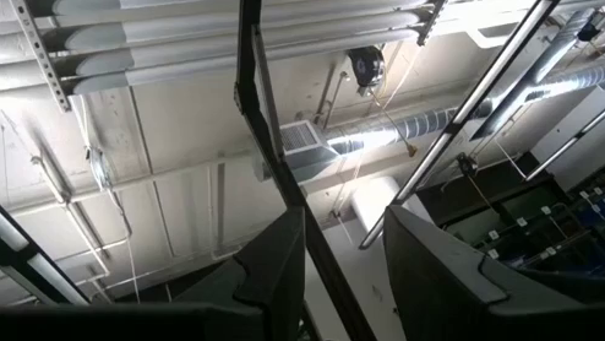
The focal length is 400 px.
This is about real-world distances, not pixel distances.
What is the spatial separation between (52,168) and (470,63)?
3660 millimetres

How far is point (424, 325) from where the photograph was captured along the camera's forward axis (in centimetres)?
7.9

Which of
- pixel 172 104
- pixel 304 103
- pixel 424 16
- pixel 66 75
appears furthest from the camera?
pixel 304 103

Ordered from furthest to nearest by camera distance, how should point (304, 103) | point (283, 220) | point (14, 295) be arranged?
point (14, 295) → point (304, 103) → point (283, 220)

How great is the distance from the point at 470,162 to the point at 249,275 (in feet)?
20.408

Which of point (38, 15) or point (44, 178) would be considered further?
point (44, 178)

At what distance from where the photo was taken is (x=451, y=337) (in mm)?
68

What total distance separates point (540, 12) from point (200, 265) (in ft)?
14.794

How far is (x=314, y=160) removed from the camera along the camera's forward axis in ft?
11.152

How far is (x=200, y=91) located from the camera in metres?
2.802

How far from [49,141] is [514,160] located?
6.429 m

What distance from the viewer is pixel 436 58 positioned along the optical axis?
3.453 m

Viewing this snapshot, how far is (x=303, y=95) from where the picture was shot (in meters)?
3.247

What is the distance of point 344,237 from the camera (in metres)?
5.579

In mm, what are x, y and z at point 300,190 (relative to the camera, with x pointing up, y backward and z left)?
(-44, -880, 4)

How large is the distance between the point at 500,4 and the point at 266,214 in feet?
10.430

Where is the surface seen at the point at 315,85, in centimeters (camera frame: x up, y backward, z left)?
(69.3, -320.4, -10.6)

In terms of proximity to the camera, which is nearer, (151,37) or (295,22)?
(151,37)

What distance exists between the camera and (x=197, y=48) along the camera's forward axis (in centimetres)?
192.4

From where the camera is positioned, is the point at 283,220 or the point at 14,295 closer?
the point at 283,220

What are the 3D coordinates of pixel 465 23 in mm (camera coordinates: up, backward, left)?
(1020, -2686, -1140)

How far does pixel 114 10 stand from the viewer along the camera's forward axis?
1613 millimetres

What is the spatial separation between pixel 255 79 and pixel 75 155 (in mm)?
2453
